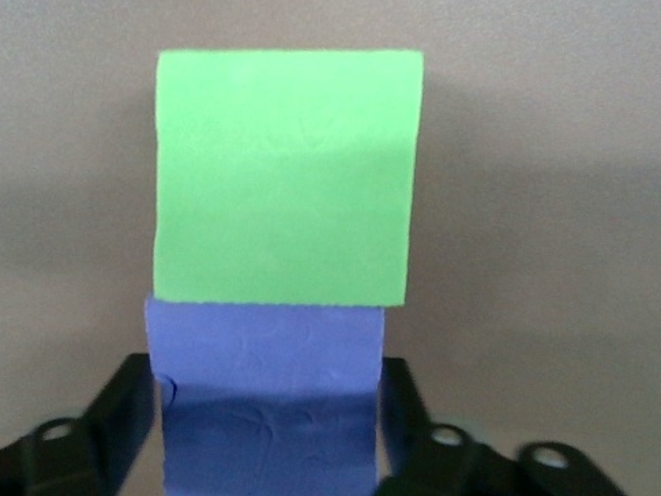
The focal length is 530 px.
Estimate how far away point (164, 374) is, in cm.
13.4
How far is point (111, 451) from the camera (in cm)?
12.1
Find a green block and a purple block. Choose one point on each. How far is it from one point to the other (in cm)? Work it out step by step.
Green block: at (285, 161), depth ≈ 11.7 cm
Purple block: at (270, 386), depth ≈ 13.4 cm
Offset across the image ≈ 5.6 cm
Depth offset = 13.4 - 11.7 = 1.7 cm
Total distance = √(offset across the image² + depth offset²) = √(5.6² + 1.7²) = 5.9 cm
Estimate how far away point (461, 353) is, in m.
0.188
